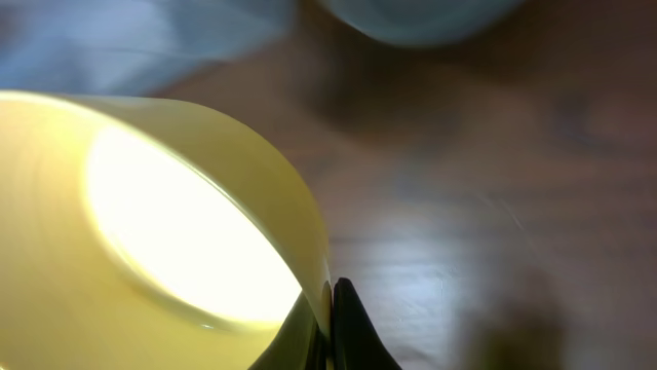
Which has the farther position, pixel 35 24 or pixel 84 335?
pixel 35 24

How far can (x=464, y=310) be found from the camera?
0.732 ft

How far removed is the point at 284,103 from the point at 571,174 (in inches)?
7.58

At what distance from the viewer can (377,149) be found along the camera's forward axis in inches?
9.11

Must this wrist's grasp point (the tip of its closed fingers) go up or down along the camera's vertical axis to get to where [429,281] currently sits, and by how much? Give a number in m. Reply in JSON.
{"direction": "down", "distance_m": 0.033}

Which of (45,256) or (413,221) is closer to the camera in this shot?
(45,256)

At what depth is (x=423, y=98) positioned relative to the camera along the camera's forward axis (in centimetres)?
21.3

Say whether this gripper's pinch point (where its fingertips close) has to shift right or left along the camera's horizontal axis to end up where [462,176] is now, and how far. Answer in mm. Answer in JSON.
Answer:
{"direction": "right", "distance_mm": 87}

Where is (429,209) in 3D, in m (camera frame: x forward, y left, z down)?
(0.223, -0.070, 0.017)

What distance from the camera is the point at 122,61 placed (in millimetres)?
325

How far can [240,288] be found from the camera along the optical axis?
4.91 inches

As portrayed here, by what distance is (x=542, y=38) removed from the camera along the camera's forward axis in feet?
0.597

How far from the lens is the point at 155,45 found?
0.996 feet

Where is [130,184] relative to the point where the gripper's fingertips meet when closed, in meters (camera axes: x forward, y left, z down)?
(0.023, 0.069, -0.035)

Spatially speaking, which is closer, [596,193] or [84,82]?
[596,193]

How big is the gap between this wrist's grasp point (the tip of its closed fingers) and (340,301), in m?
0.021

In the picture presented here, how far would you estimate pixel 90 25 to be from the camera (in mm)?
336

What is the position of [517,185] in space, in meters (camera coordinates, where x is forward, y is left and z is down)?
(0.198, -0.115, 0.001)

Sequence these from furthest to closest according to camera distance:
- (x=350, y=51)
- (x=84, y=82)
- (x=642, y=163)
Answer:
(x=84, y=82)
(x=350, y=51)
(x=642, y=163)

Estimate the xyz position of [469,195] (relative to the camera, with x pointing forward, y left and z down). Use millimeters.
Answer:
(211, -91, 8)

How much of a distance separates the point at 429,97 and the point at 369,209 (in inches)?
3.40

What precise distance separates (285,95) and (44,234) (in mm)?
178

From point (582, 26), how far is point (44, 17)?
19.60 inches

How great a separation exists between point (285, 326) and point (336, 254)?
19.5 centimetres

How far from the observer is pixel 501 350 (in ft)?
0.711

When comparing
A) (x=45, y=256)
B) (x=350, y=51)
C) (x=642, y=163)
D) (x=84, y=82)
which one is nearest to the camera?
(x=45, y=256)

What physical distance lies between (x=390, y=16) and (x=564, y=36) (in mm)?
98
